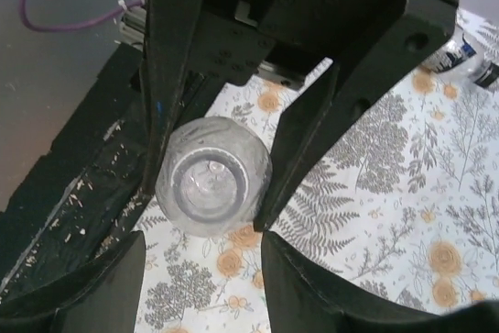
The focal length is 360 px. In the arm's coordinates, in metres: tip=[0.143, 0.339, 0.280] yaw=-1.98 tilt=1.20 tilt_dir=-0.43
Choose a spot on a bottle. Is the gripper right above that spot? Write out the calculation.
Bottle: at (215, 173)
Where the gripper would land: (188, 288)
Gap right in the image ≈ 0.005 m
Gap up in the image ≈ 0.027 m
Image right, in the arm's axes = (cos(yaw), sin(yaw)) = (cos(-1.98), sin(-1.98)) = (-0.398, -0.917)
Image up, in the arm's axes = (-sin(yaw), cos(yaw)) = (0.917, -0.398)
Move = gap right × image right + gap up × image up = 0.005 × (-0.398, -0.917) + 0.027 × (0.917, -0.398) = (0.023, -0.015) m
Target = tip + move = (0.143, 0.339) + (0.023, -0.015) = (0.166, 0.324) m
Distance to move = √(0.023² + (-0.015)²) = 0.027 m
Lined up (within 0.02 m)? 0.027 ≥ 0.02, so no
